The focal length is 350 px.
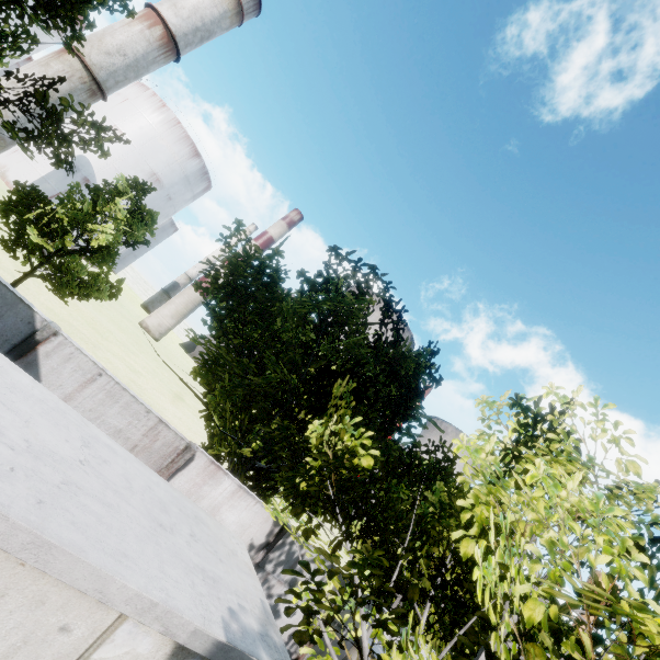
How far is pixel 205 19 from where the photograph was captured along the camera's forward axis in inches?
1795

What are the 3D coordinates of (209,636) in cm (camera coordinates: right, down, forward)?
(-100, 257, 291)

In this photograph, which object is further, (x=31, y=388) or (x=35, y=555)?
(x=31, y=388)

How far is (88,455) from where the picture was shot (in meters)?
3.59

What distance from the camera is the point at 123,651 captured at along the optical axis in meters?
2.68

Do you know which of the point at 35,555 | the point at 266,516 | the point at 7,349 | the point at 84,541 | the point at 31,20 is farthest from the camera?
the point at 31,20

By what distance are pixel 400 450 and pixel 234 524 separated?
4.54 metres

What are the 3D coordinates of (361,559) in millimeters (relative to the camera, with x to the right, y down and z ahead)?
(342, 2490, 3739)

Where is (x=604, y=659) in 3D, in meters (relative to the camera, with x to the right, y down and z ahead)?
(2.06, 2.47, 2.54)

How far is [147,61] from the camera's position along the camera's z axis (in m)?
43.9

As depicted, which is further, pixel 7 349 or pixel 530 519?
pixel 7 349

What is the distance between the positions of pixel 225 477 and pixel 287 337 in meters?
4.74

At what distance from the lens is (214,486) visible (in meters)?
6.71

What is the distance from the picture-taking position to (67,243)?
40.9 feet

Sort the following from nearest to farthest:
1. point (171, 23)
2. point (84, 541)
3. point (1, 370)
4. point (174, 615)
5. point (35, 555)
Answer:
point (35, 555) → point (84, 541) → point (174, 615) → point (1, 370) → point (171, 23)

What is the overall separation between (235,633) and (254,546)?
448 cm

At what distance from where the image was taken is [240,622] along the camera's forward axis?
341 centimetres

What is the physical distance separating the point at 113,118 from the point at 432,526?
3717 inches

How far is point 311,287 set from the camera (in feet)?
26.2

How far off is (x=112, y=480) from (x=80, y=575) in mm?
1272

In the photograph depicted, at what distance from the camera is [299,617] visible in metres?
7.99

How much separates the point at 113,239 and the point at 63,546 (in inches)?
557

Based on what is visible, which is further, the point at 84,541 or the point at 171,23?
the point at 171,23
